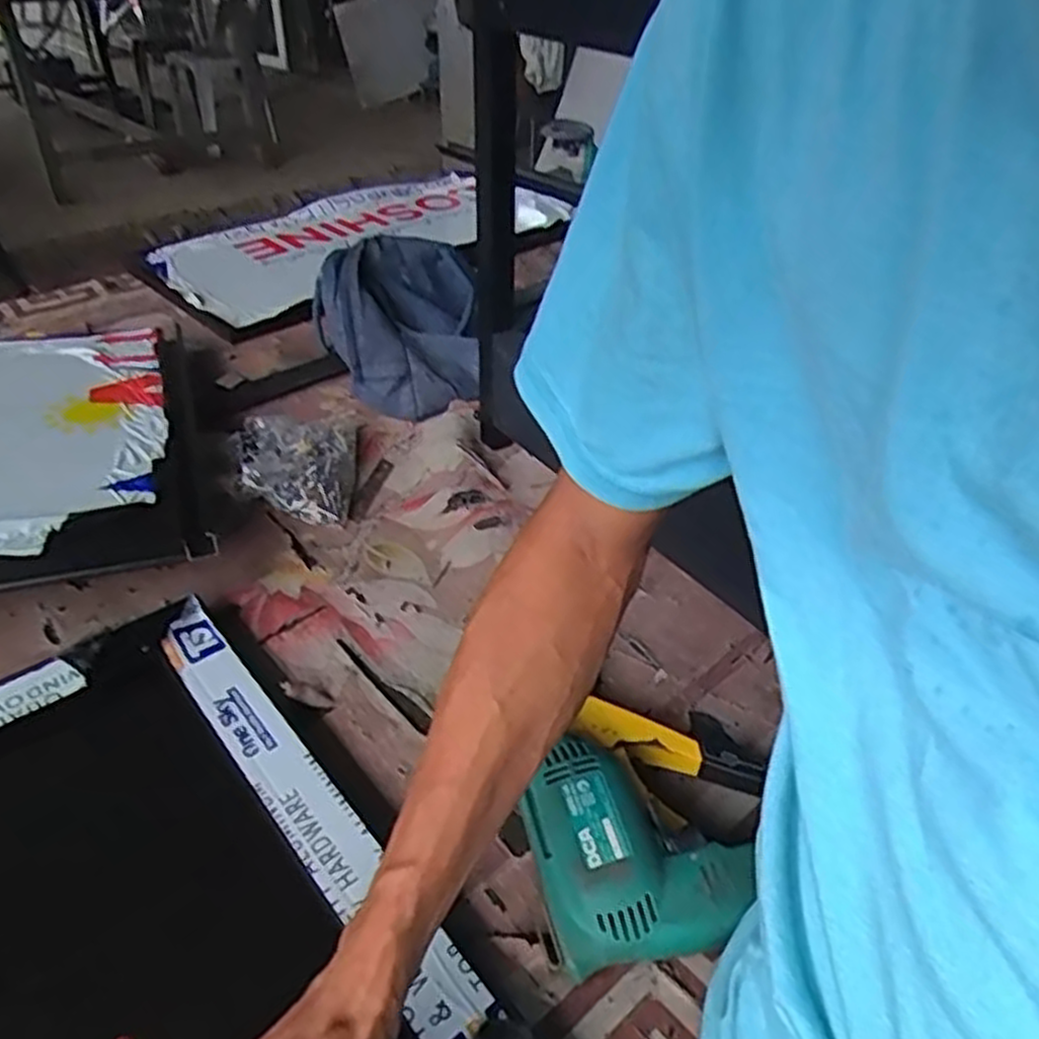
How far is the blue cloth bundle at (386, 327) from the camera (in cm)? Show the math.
Edge pixels: (396, 236), (396, 419)
Physical size ≈ 20.9 cm
Size in the image = 419 − 236 = 183 px
Focal length ≈ 800 px
Depth = focal length × physical size / size in the image = 800 × 20.9 / 183 = 91.4 cm
